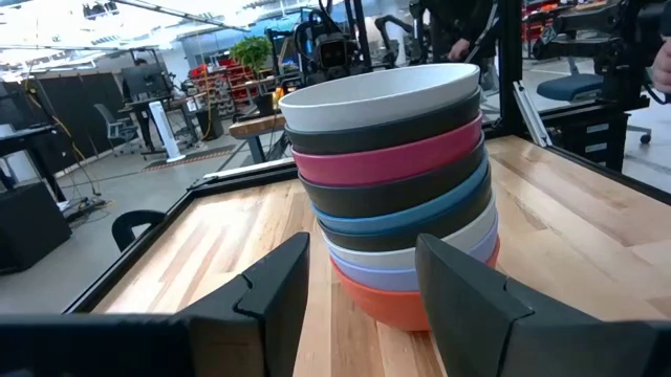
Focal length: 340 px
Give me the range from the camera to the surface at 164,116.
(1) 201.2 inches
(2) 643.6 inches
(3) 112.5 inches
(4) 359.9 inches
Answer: 1
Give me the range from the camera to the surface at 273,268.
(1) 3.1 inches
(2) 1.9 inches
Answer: 1
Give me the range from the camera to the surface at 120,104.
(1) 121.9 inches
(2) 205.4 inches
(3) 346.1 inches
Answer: 2
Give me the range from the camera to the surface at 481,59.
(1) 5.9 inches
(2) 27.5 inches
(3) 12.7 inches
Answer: 2
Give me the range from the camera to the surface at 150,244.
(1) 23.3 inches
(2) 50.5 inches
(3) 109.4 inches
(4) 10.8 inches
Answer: 1
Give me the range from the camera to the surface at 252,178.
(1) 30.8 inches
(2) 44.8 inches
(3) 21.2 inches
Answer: 1
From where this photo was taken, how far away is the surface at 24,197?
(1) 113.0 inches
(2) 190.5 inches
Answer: 1
